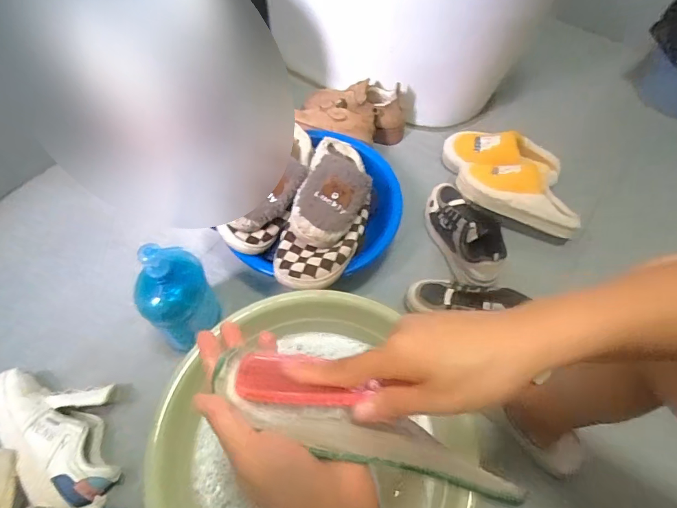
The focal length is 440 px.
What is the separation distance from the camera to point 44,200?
0.912 meters

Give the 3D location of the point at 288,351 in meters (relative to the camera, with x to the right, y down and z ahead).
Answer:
(-0.077, 0.151, 0.679)

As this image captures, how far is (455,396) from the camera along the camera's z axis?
0.845 ft

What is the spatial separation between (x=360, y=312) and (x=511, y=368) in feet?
1.310

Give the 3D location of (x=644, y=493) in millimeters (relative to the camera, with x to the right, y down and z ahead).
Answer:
(452, 354, 646)

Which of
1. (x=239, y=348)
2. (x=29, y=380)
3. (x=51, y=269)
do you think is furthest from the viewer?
(x=51, y=269)

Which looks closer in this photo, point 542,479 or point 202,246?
point 542,479

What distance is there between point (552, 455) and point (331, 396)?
0.547 metres

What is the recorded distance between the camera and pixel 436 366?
0.857 ft

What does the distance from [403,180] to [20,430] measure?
78.8 cm

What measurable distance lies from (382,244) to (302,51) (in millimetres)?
580

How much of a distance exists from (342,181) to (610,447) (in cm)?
58.5

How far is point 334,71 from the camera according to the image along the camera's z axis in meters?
1.130

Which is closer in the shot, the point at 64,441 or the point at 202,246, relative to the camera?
the point at 64,441

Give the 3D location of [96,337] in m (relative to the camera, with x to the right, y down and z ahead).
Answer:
(-0.431, 0.149, 0.780)

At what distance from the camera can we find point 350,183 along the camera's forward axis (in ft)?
2.345

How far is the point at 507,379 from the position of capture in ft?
0.839

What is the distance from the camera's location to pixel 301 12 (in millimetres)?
1008

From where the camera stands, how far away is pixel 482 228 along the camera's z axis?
0.799 m

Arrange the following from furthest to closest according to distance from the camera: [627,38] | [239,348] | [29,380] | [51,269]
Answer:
1. [627,38]
2. [51,269]
3. [29,380]
4. [239,348]

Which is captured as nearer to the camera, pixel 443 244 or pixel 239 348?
pixel 239 348

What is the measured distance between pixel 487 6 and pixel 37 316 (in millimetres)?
1067

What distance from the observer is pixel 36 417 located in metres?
0.631
